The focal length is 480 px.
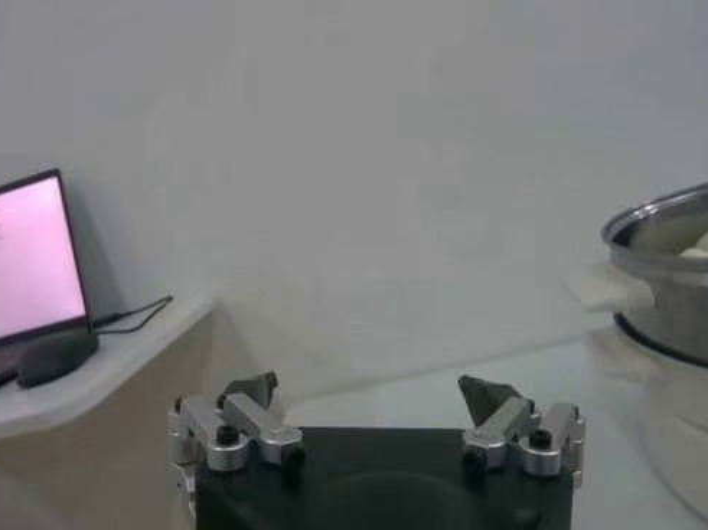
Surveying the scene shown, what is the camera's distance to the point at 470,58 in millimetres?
626

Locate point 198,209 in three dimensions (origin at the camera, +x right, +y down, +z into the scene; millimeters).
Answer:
(-233, -83, 708)

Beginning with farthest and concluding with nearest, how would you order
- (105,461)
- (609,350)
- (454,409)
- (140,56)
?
(105,461) > (140,56) > (454,409) > (609,350)

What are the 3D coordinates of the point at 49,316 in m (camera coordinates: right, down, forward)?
(-0.454, 0.076, 0.701)

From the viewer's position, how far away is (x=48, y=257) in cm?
69.9

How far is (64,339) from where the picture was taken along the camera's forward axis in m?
0.541

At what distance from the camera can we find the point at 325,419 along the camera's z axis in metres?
0.684

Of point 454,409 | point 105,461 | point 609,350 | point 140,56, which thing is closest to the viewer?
point 609,350

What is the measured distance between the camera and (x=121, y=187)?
712 millimetres

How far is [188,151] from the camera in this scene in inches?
27.19

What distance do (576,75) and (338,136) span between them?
0.323m

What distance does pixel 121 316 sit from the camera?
0.731m

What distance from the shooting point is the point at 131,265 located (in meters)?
0.738

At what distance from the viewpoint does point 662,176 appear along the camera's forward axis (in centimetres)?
63.2

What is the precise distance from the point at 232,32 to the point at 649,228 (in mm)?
566

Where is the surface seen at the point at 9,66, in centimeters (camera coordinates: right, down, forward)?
(-50.7, -29.1, 68.9)

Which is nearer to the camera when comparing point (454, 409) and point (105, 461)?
point (454, 409)

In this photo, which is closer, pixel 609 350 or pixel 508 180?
pixel 609 350

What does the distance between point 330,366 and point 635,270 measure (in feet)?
1.620

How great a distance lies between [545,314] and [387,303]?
23.1 centimetres

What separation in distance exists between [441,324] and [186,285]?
1.300 ft

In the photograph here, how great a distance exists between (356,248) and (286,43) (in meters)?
0.298

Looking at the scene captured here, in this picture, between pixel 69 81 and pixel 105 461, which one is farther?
pixel 105 461
